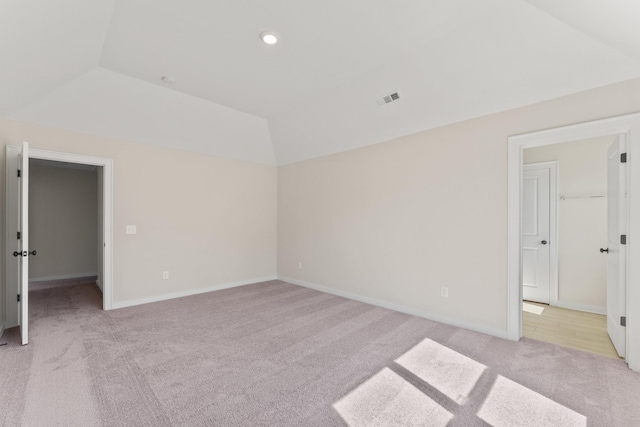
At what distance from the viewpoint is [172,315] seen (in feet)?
12.1

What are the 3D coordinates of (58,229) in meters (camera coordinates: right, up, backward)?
(-5.82, -0.36, -6.19)

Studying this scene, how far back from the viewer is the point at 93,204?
6578 mm

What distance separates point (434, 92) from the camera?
3131 mm

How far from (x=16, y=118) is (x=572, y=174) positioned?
7.26 meters

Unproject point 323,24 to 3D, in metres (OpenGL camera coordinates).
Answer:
(0.03, 1.65, -2.43)

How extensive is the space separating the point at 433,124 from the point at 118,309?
4.94 m

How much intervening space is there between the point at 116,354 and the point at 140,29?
299 centimetres

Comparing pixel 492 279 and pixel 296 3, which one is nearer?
pixel 296 3

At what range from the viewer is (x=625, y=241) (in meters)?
2.42

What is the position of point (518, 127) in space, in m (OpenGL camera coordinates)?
(2.08, 0.90, -2.92)

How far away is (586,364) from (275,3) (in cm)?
401

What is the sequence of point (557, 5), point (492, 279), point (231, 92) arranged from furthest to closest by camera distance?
point (231, 92), point (492, 279), point (557, 5)

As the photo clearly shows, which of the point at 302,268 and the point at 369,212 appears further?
the point at 302,268

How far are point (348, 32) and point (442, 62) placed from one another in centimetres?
102

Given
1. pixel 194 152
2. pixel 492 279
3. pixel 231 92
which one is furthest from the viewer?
pixel 194 152

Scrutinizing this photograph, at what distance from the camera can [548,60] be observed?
96.8 inches

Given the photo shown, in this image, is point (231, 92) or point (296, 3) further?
point (231, 92)

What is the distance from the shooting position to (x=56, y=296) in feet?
15.1

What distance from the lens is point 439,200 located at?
3.50 meters

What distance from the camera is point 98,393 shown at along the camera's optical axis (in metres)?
2.01

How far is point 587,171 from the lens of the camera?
12.8 feet

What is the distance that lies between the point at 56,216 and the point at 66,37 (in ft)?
18.2
